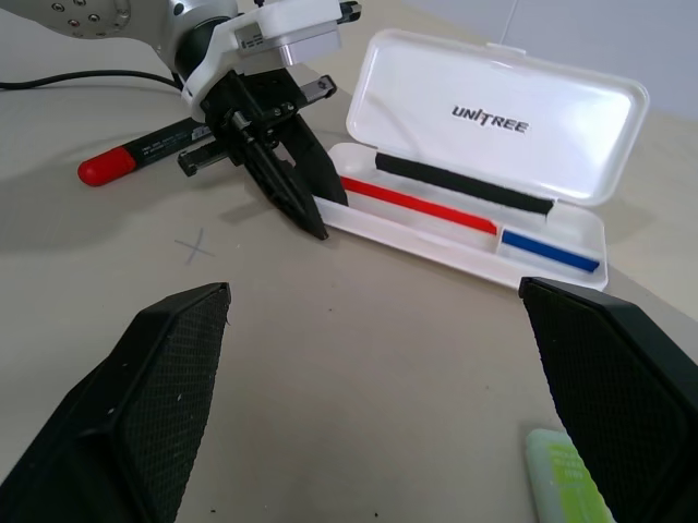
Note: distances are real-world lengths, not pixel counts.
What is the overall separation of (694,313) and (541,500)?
16.4cm

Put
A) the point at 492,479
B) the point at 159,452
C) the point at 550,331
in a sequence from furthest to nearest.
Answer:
the point at 492,479
the point at 550,331
the point at 159,452

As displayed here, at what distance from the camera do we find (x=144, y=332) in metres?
0.070

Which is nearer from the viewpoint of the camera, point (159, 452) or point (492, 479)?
point (159, 452)

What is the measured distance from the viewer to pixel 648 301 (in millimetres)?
246

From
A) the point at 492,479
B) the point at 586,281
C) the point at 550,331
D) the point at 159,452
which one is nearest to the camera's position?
the point at 159,452

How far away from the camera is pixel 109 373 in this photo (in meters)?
0.062

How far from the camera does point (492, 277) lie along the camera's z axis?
23.8 cm

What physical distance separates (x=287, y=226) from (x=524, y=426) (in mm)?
167

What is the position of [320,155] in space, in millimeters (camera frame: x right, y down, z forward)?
(-14, -66, 269)

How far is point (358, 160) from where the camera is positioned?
1.063 feet

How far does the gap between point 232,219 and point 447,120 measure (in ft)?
0.529

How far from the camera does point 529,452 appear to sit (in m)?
0.169

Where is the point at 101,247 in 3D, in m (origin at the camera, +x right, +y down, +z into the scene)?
(-0.134, -0.008, 0.239)

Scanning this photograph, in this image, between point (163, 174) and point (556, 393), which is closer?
point (556, 393)

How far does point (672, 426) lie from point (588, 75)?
0.894ft

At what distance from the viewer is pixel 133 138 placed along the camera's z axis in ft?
1.061

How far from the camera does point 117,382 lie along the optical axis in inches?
2.40

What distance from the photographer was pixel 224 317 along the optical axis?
10.1 cm

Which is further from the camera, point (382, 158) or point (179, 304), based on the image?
point (382, 158)

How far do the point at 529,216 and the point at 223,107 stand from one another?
0.209 m

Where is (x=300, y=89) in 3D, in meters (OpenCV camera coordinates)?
(-0.026, -0.104, 0.259)
